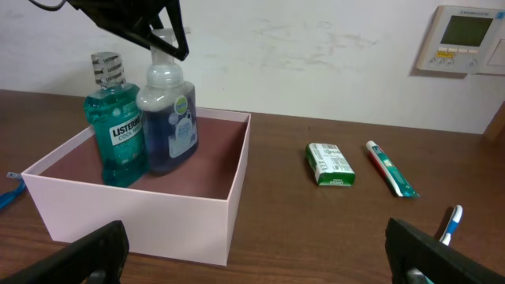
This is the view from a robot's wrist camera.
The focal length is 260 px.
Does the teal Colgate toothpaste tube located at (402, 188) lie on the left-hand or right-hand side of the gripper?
right

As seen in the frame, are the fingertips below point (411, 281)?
no

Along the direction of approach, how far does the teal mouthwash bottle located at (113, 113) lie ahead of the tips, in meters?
~0.209 m

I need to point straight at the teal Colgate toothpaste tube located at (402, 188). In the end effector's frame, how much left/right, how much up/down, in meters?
0.232 m right and 0.157 m down

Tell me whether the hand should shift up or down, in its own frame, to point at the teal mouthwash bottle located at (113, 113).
down

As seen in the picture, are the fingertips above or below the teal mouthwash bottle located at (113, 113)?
below

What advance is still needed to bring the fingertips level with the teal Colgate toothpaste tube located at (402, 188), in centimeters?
~25.4 cm

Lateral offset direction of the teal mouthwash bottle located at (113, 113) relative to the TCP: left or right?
left

